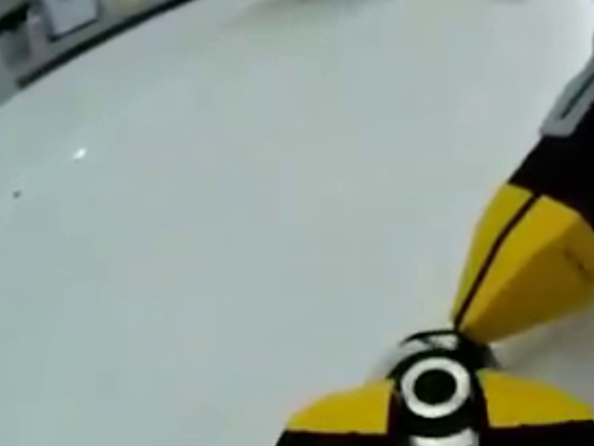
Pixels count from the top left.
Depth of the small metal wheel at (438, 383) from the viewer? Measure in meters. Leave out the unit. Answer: 0.127
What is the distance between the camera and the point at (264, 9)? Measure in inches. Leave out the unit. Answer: 27.8
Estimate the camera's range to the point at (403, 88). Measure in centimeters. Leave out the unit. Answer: 32.5
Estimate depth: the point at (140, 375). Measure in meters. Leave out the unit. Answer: 0.185
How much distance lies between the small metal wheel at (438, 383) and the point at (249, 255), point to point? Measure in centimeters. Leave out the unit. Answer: 12.1
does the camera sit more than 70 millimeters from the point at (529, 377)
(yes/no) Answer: Yes
